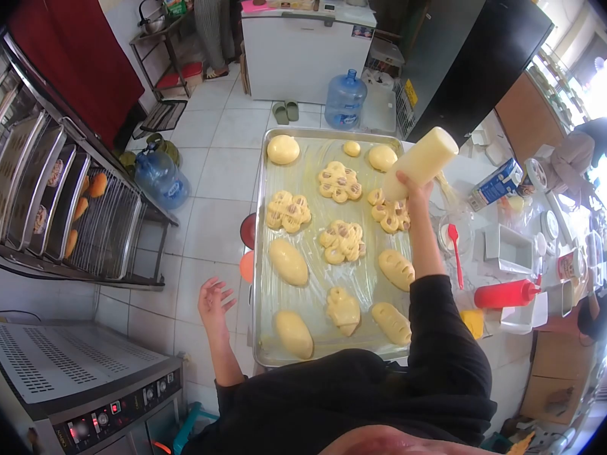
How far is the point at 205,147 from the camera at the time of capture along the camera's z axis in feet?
4.844

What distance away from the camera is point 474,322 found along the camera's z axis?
441 millimetres

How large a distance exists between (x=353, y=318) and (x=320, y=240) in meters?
0.193

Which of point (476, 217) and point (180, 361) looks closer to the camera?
point (476, 217)

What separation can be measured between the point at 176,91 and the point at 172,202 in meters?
1.150

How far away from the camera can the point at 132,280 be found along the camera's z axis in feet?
2.906

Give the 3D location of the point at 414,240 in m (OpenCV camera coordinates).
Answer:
(0.236, 0.030, 0.455)

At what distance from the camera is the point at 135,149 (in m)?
1.451

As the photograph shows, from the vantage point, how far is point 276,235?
1.781 feet

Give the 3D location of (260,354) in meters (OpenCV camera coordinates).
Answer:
(-0.096, 0.283, 0.459)

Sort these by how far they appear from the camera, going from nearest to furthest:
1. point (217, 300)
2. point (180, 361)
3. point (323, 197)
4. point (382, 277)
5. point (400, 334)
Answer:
point (217, 300) < point (400, 334) < point (382, 277) < point (323, 197) < point (180, 361)

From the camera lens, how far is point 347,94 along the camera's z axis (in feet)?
4.327

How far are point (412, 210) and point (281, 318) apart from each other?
367mm

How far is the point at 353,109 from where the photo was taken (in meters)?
1.445

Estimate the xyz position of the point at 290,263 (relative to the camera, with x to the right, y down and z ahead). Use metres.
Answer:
(-0.027, 0.077, 0.501)

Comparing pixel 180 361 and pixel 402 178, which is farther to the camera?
pixel 180 361

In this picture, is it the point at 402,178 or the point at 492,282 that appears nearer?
the point at 402,178

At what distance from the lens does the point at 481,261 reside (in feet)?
1.772

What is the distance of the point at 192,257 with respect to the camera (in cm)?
128.9

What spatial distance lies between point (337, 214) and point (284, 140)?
0.234m

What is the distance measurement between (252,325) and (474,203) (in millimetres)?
700

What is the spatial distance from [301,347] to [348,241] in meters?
0.258

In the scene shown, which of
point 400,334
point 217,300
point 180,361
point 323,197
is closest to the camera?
point 217,300
